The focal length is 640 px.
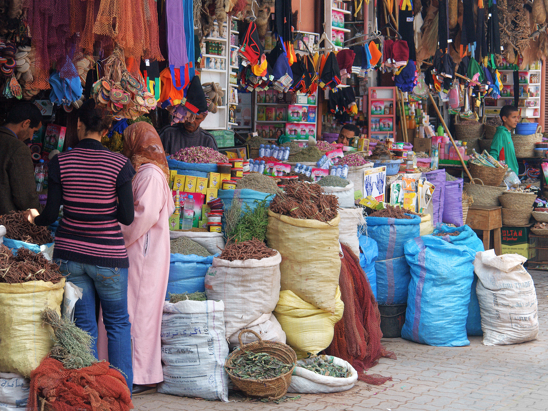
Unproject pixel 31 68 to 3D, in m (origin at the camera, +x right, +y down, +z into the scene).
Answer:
(-1.73, -0.98, 4.58)

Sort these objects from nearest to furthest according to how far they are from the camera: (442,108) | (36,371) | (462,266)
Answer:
(36,371), (462,266), (442,108)

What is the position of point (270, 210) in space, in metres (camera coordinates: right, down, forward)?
(-0.03, 0.04, 4.85)

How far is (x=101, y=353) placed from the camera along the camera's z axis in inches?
167

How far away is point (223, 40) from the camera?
6.71 metres

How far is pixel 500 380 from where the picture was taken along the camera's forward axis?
186 inches

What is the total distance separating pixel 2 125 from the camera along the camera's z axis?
4.95 metres

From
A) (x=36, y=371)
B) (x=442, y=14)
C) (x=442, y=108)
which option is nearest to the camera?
(x=36, y=371)

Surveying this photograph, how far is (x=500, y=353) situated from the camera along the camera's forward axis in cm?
537

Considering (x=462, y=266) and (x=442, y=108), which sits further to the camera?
(x=442, y=108)

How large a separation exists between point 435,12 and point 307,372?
6.85 metres

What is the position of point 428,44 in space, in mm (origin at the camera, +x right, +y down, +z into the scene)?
(2284, -2382, 9364)

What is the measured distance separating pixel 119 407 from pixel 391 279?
2.97m

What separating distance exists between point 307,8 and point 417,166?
2.61 meters

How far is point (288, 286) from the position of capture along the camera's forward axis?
4.73 metres

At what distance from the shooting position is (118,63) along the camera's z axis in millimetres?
4474

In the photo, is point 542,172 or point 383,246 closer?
point 383,246

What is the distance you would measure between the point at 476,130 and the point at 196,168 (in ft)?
23.9

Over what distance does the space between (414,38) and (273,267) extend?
5668 millimetres

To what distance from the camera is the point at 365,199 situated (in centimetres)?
630

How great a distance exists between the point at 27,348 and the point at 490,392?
3078 millimetres

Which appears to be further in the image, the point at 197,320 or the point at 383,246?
the point at 383,246

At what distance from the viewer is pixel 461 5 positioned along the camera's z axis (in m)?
9.06
